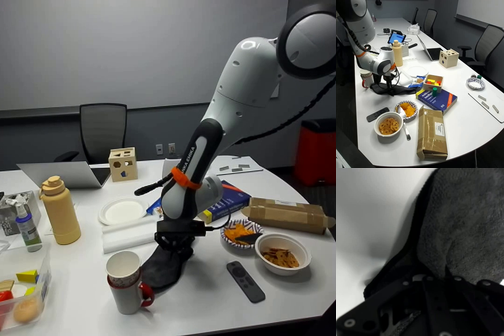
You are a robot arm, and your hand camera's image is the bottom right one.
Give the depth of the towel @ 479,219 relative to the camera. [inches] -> 6
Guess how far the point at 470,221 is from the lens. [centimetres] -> 16
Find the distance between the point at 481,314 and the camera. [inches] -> 3
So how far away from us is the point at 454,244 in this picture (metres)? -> 0.16
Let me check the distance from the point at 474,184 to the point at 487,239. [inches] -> 2
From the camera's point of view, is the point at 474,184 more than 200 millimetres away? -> no
